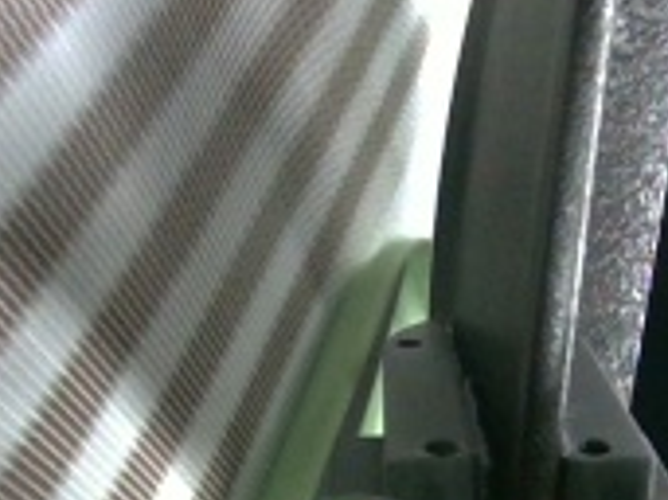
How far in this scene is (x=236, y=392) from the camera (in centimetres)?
17.3

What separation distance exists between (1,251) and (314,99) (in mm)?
95

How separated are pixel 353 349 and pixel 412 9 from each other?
0.10m

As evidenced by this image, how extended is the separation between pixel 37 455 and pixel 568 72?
0.298 feet

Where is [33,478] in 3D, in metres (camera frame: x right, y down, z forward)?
(-0.043, 0.033, 0.122)

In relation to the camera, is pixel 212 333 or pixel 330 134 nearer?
pixel 212 333

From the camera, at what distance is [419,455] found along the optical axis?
7.8 centimetres

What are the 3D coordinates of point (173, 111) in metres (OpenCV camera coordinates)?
(-0.026, -0.023, 0.148)

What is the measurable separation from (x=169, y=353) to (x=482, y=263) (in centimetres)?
7.3

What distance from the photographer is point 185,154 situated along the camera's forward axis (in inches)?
5.97

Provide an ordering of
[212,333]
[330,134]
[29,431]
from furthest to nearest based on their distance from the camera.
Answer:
[330,134] → [212,333] → [29,431]

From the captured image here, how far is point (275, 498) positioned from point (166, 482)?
3.2cm

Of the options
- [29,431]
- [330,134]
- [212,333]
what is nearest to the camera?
[29,431]

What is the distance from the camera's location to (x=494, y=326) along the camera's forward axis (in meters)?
0.09

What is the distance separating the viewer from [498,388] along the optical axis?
8.9cm

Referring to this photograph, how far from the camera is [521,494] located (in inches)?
3.16

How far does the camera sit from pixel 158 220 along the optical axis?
146mm

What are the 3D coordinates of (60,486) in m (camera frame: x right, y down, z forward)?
(-0.041, 0.036, 0.128)

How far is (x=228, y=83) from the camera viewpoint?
0.16m

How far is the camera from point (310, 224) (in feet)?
0.65
